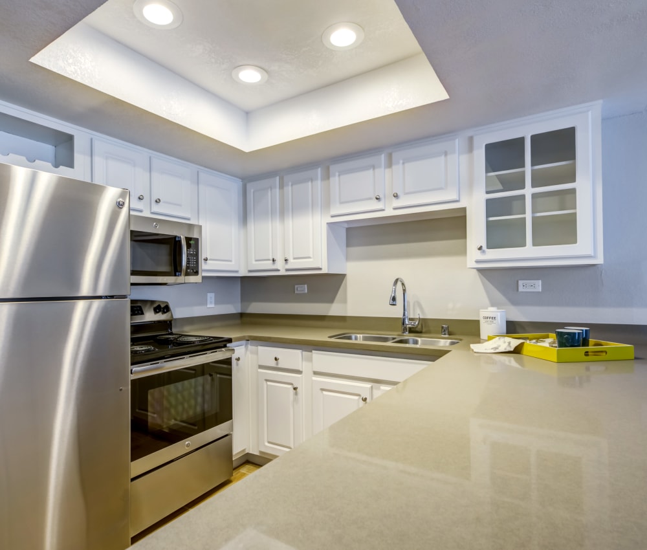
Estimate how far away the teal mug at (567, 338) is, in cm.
155.6
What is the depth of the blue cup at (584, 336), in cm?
161.0
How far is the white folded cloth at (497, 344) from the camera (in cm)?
175.3
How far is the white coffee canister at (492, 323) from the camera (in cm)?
211.7
